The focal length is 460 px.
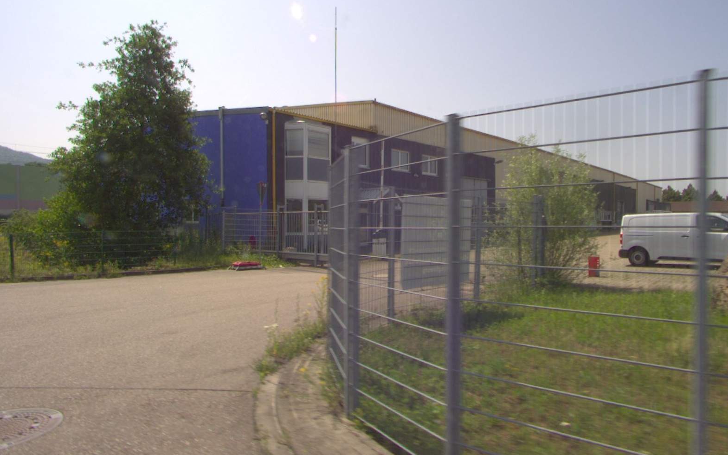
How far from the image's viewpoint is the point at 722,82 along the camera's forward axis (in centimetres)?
183

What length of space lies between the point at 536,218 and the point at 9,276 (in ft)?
46.2

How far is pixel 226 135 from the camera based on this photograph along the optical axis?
2367 centimetres

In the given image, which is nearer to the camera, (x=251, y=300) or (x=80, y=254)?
(x=251, y=300)

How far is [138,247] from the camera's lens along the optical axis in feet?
62.0

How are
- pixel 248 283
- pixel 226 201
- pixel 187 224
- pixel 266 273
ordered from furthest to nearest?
1. pixel 226 201
2. pixel 187 224
3. pixel 266 273
4. pixel 248 283

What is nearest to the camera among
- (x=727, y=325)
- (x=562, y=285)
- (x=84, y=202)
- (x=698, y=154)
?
(x=698, y=154)

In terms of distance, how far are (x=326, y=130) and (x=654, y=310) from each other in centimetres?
1744

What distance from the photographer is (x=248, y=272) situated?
1484 centimetres

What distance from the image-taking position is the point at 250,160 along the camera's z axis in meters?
22.2

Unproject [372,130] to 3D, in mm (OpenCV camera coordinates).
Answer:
(509, -5368, 26232)

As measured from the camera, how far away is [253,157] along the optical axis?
2199 cm

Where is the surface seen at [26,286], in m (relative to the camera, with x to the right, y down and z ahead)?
(-8.40, 1.40, 11.80)

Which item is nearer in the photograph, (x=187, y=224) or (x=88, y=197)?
(x=88, y=197)

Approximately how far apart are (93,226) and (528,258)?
17614mm

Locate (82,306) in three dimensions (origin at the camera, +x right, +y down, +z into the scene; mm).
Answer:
(-5262, 1430, 8832)

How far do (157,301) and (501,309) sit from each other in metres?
6.82

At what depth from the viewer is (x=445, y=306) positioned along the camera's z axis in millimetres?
8070

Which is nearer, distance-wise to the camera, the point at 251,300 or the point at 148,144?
the point at 251,300

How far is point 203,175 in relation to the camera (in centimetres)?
2083

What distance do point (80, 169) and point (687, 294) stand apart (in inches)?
820

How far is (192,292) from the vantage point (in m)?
10.6

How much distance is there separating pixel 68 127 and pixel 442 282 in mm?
17531
